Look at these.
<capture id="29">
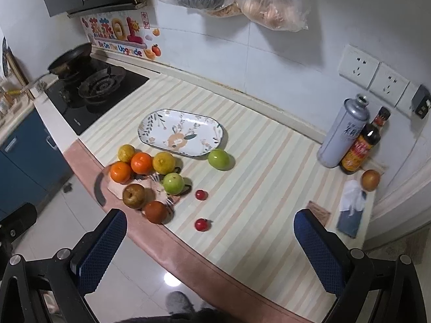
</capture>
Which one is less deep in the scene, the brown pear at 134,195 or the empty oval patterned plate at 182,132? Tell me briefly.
Closer: the brown pear
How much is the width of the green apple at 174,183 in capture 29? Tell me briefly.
Probably around 5.6cm.
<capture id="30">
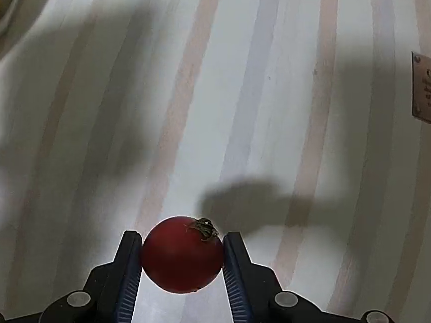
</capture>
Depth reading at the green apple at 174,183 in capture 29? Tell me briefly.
48.4cm or so.
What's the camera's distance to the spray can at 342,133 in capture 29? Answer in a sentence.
The depth is 42.7cm.
